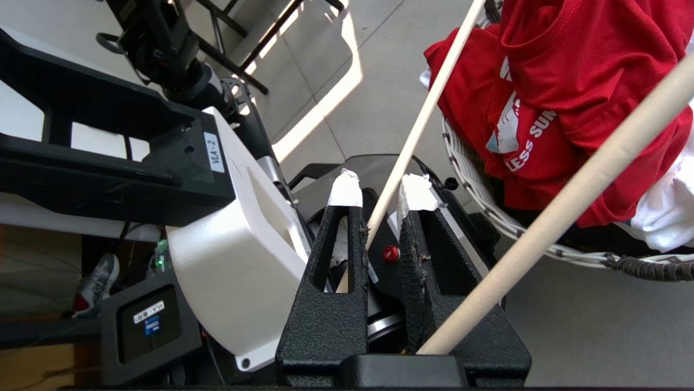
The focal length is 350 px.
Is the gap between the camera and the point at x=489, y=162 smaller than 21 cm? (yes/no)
No.
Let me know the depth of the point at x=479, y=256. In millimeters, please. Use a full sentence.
Relative to the camera, the point at x=479, y=256 sits at a depth of 511 mm.
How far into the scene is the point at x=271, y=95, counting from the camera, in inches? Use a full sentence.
The point at x=271, y=95 lies at roughly 53.5 in from the camera.
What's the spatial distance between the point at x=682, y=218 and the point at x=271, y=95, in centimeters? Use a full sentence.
The distance from the point at x=682, y=218 to the point at x=271, y=95 is 127.1 cm.
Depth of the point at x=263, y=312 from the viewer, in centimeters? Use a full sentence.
From the lens, the point at x=263, y=312 is about 36.6 cm away.
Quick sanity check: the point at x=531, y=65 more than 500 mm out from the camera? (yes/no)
No.
